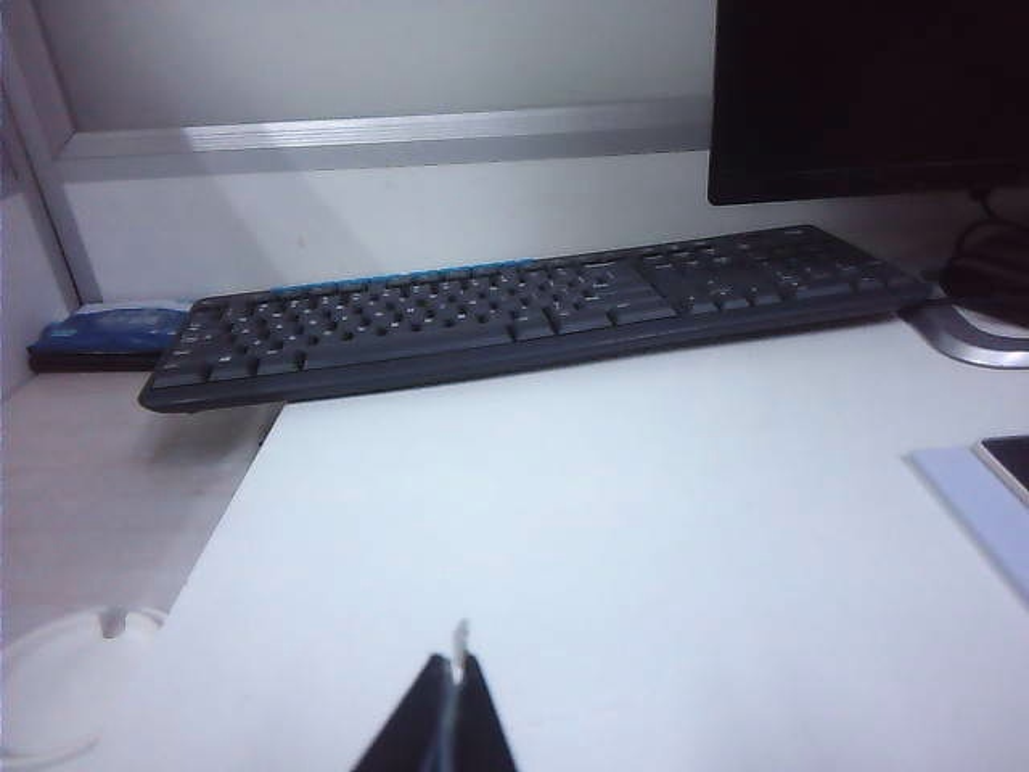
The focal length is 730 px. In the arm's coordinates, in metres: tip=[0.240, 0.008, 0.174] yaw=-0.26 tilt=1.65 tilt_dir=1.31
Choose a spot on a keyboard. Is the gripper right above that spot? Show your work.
Keyboard: pixel (531, 304)
Going straight down, the gripper lands: below the picture
Gap right in the picture ≈ 0.005 m
Gap up in the picture ≈ 0.345 m
Picture right, in the arm's axes = (cos(yaw), sin(yaw)) = (cos(-0.26), sin(-0.26)) = (0.966, -0.257)
Picture up, in the arm's axes = (-sin(yaw), cos(yaw)) = (0.257, 0.966)
Move = gap right * picture right + gap up * picture up = 0.005 * (0.966, -0.257) + 0.345 * (0.257, 0.966) = (0.093, 0.332) m
Goal = tip + move = (0.240, 0.008) + (0.093, 0.332) = (0.333, 0.340) m
Length of the move = sqrt(0.093^2 + 0.332^2) = 0.345 m
Lined up (within 0.02 m)? 0.345 >= 0.02, so no
